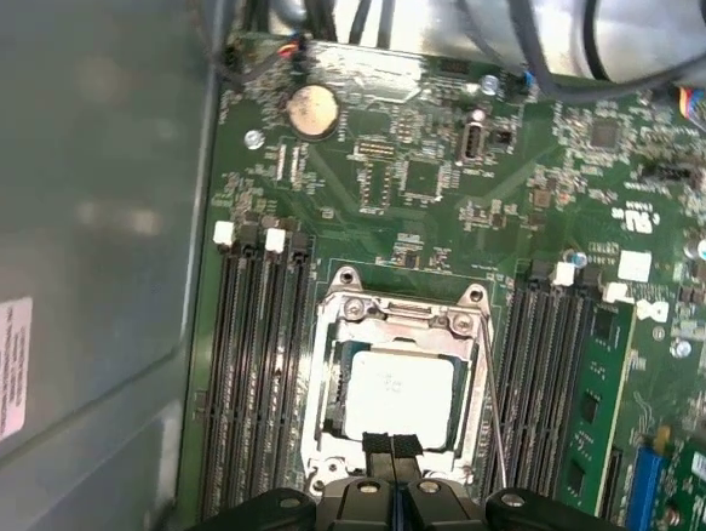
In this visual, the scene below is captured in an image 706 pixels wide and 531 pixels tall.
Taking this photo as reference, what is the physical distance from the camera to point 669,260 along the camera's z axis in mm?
204

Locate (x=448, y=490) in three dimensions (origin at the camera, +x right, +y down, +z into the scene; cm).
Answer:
(2.3, 5.4, 11.3)

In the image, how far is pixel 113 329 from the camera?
147 mm

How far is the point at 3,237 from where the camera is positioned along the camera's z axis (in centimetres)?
9.6

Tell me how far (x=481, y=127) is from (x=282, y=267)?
0.327ft

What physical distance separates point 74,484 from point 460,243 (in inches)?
6.34

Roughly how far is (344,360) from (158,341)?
0.247 ft

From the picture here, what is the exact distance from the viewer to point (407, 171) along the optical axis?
0.20m

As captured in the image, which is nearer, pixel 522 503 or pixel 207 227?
pixel 522 503

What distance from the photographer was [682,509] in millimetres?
183

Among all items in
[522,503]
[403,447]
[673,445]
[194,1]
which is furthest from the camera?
[673,445]

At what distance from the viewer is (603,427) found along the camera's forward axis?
0.18m

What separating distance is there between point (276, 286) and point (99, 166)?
0.305 feet

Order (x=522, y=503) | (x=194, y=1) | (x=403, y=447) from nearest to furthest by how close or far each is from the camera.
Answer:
(x=522, y=503) → (x=403, y=447) → (x=194, y=1)

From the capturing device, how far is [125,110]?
0.14m

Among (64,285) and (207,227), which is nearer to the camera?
(64,285)

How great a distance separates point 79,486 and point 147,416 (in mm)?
42

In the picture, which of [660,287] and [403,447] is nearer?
[403,447]

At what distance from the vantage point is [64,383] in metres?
0.12

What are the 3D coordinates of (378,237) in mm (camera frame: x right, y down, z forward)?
(11, -12, 207)

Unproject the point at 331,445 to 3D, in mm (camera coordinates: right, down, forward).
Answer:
(-9, 78, 206)

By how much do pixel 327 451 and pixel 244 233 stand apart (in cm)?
10.0

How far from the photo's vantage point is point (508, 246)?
0.21 meters
